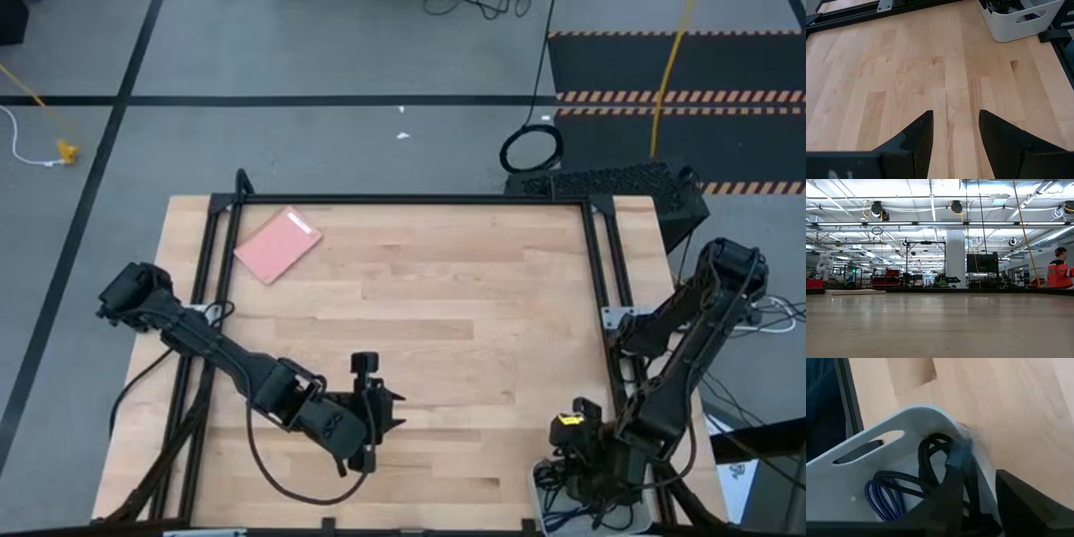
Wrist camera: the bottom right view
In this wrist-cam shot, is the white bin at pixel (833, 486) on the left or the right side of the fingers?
Left.
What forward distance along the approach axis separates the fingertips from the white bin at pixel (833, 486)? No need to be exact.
4 centimeters.
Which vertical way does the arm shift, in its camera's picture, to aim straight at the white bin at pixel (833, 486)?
Down.
